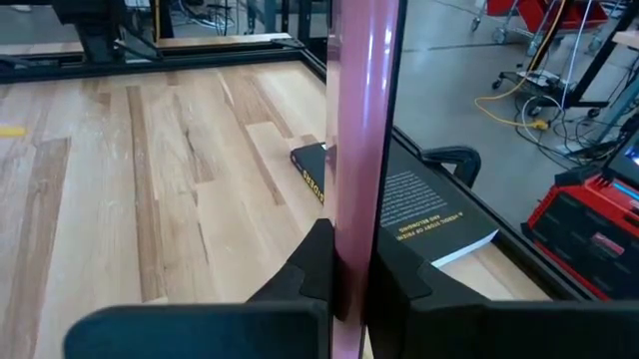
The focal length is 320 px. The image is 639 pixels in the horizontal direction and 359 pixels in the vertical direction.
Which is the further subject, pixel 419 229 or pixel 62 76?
pixel 62 76

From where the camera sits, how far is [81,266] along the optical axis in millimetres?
278

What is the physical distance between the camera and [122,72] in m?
0.565

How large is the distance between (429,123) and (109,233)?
227.7cm

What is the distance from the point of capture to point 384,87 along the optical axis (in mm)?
65

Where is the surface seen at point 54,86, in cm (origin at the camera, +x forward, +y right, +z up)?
(51.4, -42.1, 15.1)

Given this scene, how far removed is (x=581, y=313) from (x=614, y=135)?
311.8 cm

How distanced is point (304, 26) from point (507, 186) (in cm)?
164.2

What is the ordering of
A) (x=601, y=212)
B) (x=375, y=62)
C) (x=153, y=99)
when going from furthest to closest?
1. (x=601, y=212)
2. (x=153, y=99)
3. (x=375, y=62)

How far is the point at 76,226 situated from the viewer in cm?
31.0

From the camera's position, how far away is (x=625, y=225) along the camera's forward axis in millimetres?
1110

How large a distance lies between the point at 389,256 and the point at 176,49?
27.45 inches

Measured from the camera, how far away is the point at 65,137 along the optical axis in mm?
415

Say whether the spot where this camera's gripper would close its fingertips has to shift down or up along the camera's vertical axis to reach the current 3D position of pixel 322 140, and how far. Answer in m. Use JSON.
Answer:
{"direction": "up", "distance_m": 0.076}

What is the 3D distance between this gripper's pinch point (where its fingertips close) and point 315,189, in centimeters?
26.3

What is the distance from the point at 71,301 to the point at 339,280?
27.5 centimetres

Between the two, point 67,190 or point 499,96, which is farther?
point 499,96

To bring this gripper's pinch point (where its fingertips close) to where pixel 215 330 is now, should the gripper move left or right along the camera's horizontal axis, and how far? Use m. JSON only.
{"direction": "left", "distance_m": 0.021}

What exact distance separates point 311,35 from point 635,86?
2185mm

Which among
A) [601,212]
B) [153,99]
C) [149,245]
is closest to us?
[149,245]

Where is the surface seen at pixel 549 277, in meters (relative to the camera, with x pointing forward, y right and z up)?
(0.301, 0.218, -0.091)

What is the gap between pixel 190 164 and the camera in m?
0.398

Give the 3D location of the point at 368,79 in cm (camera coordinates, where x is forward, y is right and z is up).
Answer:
(6.4, 1.0, 2.0)

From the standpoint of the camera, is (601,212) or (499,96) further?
(499,96)

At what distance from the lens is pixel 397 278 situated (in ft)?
0.215

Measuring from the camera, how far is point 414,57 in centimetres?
334.4

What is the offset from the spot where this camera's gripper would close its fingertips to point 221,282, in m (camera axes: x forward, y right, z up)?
(0.171, -0.094, -0.070)
